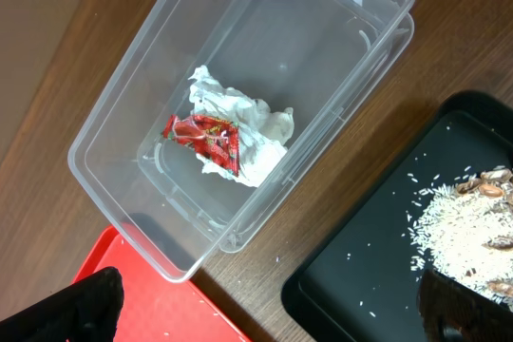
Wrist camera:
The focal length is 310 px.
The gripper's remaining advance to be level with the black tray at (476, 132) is 20.4 centimetres.
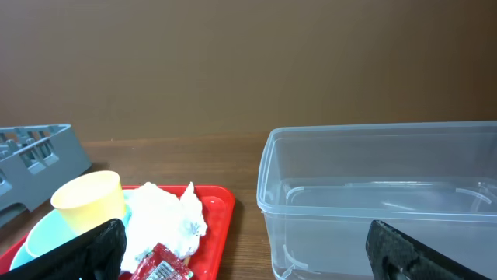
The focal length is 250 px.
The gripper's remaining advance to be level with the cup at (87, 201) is 17.2 centimetres.
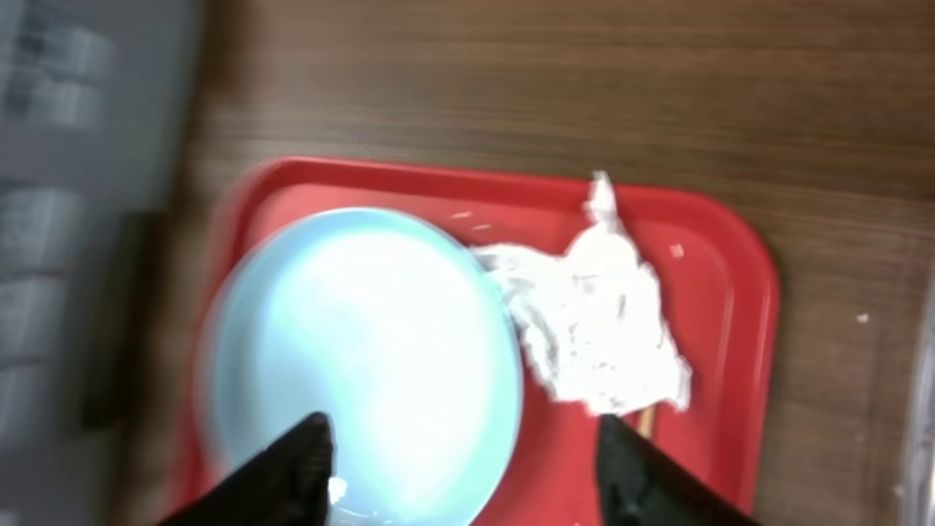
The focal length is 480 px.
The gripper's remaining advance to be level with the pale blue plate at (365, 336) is 15.7 centimetres.
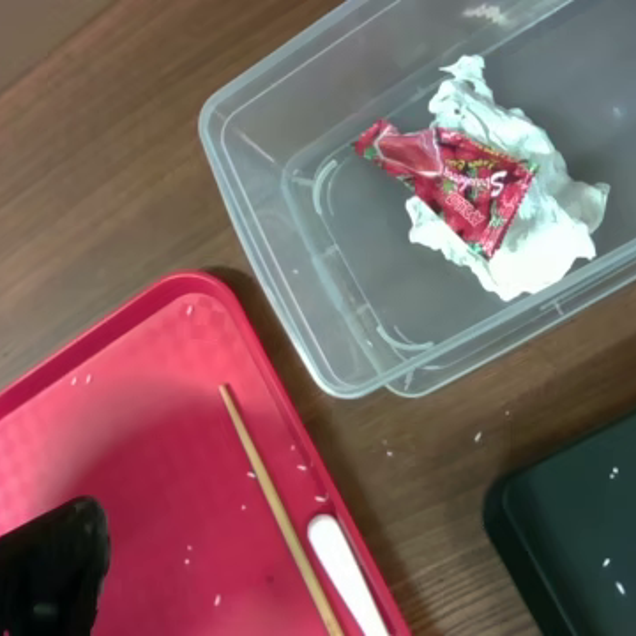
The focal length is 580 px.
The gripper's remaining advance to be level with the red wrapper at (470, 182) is 25.7 centimetres.
